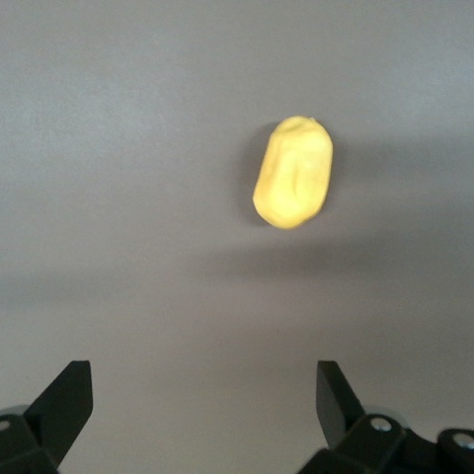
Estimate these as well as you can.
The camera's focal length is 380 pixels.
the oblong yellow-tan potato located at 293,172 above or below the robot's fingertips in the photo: above
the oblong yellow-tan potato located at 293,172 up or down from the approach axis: up
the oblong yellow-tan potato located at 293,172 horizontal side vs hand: right
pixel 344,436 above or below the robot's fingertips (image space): below
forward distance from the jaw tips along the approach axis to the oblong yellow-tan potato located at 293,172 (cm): 14.9
